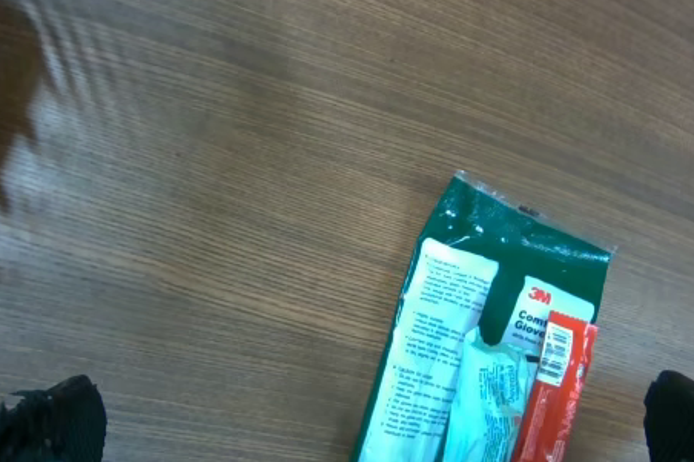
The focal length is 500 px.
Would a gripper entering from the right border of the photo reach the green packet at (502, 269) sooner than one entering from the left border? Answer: yes
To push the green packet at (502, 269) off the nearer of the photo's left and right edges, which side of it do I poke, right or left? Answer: left
